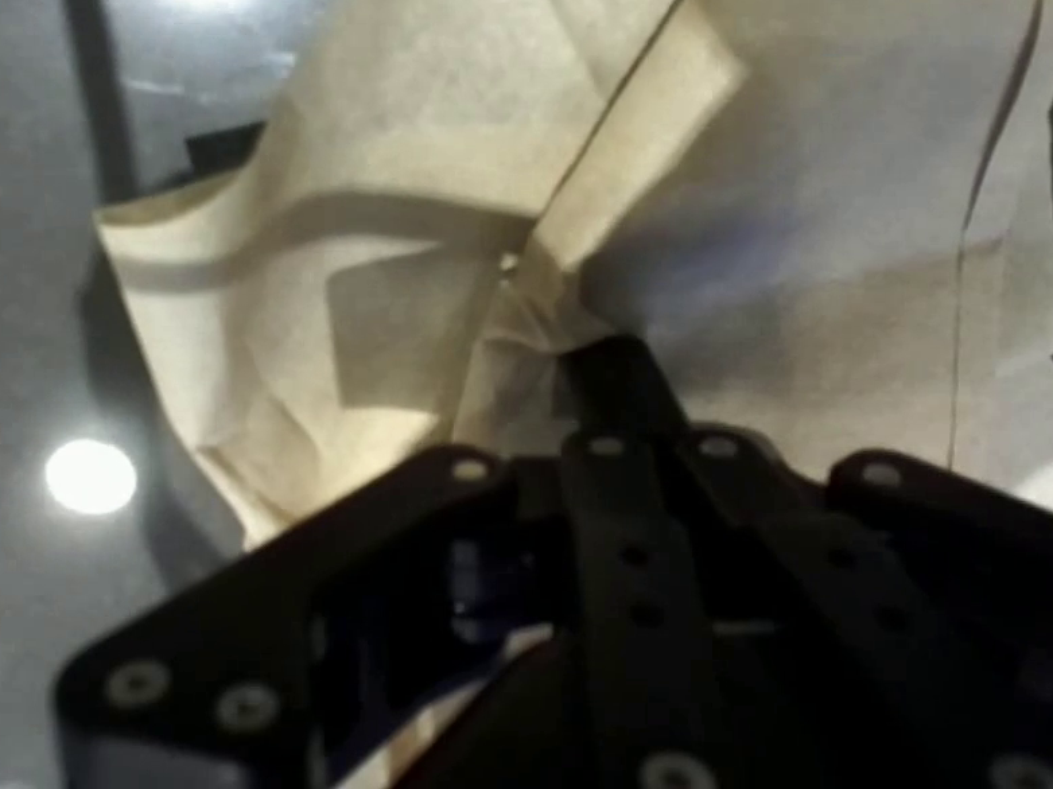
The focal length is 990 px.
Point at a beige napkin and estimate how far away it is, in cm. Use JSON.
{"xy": [663, 111], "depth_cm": 14.9}
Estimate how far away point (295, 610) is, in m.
0.094
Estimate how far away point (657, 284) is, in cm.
16.0
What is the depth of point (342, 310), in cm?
16.4
